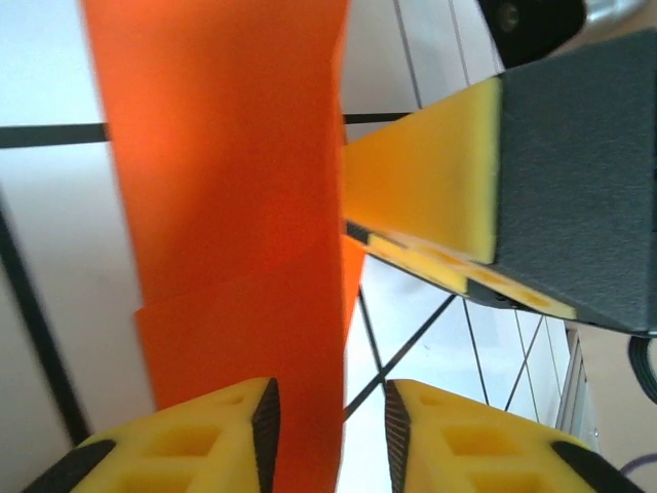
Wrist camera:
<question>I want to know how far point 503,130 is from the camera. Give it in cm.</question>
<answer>7.2 cm.</answer>
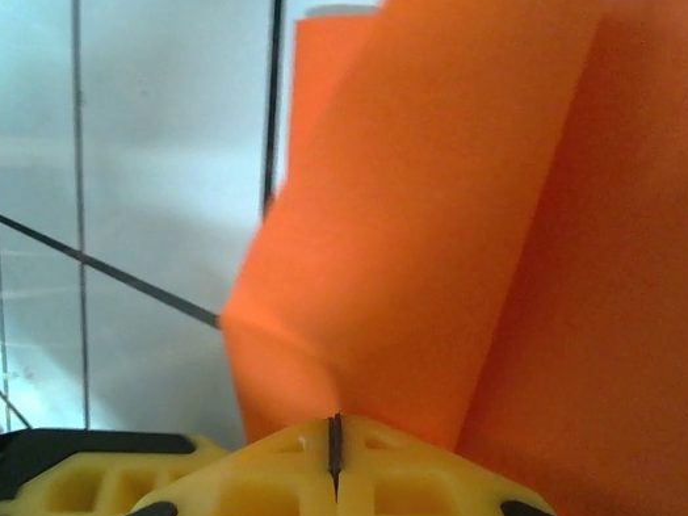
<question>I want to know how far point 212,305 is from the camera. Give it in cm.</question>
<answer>13.5 cm.</answer>
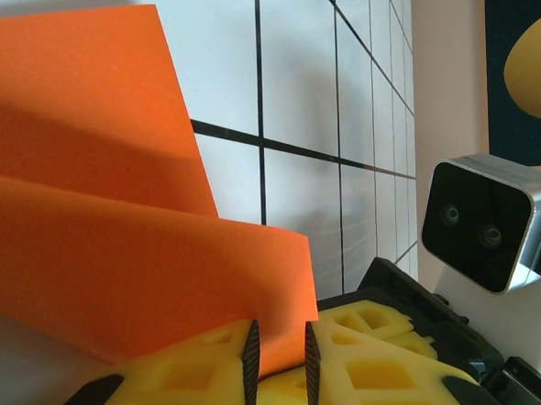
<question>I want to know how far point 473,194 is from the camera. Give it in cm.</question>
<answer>13.0 cm.</answer>
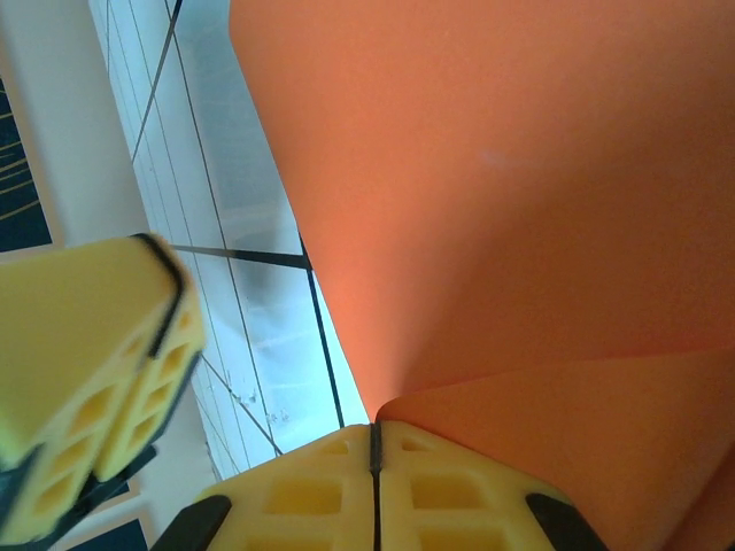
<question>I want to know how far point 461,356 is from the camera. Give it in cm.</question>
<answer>7.9 cm.</answer>
